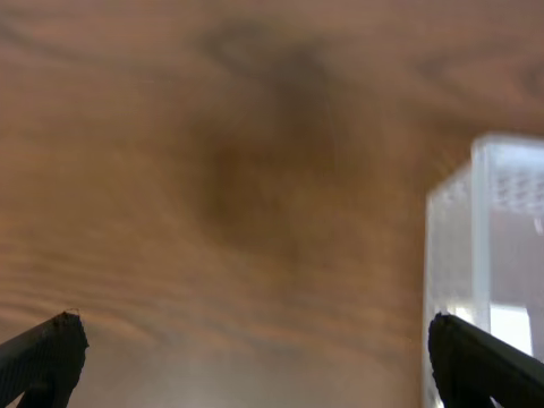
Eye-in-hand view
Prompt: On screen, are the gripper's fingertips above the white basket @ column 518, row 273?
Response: no

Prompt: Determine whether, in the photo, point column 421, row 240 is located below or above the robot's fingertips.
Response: above

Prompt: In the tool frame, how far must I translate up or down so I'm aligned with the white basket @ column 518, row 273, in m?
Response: 0.100 m down

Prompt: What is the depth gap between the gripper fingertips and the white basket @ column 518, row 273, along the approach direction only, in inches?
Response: 6.3 in

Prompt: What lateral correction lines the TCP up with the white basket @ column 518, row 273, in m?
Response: 0.206 m right

